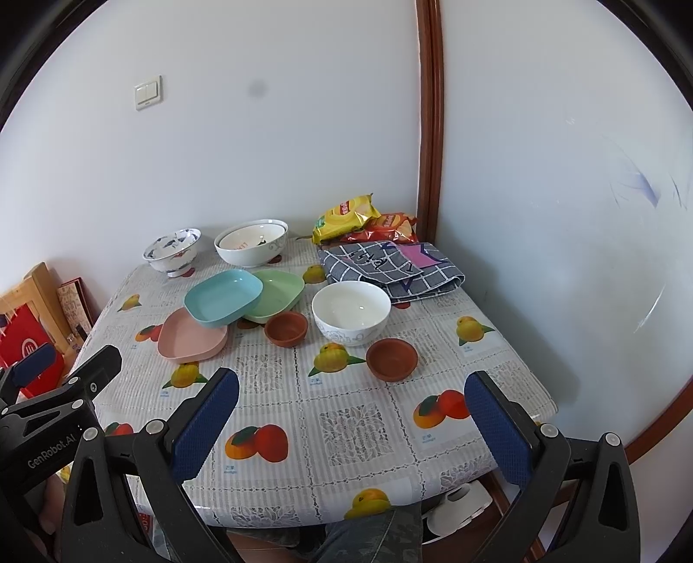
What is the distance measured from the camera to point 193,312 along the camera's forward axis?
411 mm

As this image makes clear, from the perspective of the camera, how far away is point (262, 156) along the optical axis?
2.079ft

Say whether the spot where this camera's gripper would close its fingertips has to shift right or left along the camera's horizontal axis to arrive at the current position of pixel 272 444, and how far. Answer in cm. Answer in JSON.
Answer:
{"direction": "left", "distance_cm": 9.9}

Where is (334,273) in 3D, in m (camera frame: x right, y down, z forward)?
(-0.034, -0.044, 0.516)

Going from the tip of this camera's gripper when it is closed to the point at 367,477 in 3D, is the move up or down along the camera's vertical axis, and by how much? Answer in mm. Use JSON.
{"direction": "down", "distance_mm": 169}

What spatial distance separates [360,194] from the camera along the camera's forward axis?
0.77 m

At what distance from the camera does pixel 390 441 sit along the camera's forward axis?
289 millimetres

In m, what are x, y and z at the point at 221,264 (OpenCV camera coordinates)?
(-0.344, -0.083, 0.645)

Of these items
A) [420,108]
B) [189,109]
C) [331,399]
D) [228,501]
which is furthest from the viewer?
[420,108]

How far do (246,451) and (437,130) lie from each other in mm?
860

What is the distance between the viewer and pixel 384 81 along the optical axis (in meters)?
0.57

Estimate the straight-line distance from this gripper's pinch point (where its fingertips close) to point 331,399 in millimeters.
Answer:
236

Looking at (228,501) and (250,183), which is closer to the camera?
(228,501)

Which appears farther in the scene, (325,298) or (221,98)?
(221,98)

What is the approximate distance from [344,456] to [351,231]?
1.724 feet

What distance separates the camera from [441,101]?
0.59 meters

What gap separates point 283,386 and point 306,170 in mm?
589

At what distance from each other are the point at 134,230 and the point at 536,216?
3.519 ft

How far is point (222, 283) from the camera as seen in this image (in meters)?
0.49

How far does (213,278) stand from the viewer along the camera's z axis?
0.48 m

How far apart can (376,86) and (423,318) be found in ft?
2.11

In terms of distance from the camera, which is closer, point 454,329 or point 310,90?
point 454,329

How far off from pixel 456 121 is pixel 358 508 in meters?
0.84

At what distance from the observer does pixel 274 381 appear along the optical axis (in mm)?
360

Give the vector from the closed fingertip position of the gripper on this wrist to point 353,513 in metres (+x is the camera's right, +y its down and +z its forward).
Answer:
(0.001, 0.207, 0.096)

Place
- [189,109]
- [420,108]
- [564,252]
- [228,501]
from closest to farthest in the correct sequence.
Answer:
[228,501] → [564,252] → [189,109] → [420,108]

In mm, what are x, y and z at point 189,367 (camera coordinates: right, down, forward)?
(-270, 119, 373)
